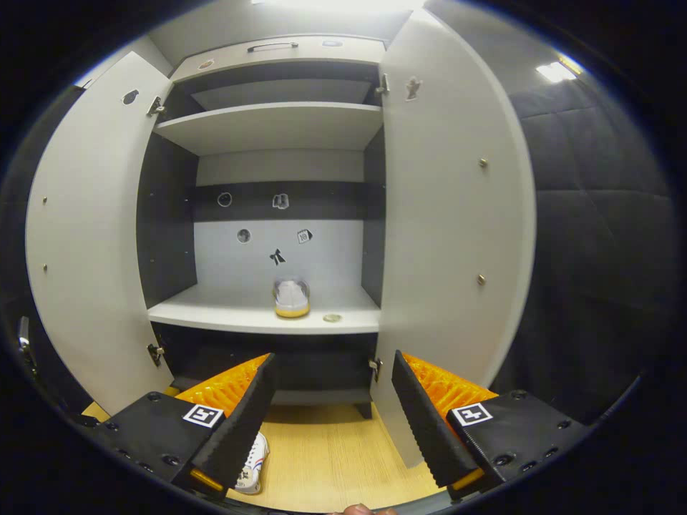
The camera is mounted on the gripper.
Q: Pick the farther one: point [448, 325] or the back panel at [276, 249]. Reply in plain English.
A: It's the back panel at [276, 249].
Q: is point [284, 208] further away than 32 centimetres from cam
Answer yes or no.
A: yes
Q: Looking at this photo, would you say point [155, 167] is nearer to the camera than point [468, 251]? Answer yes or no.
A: no
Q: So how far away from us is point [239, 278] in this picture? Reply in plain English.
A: 61.5 centimetres, roughly.
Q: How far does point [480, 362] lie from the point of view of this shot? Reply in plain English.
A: It's 13.9 centimetres away.
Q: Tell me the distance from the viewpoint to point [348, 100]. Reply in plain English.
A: Roughly 50.6 centimetres.
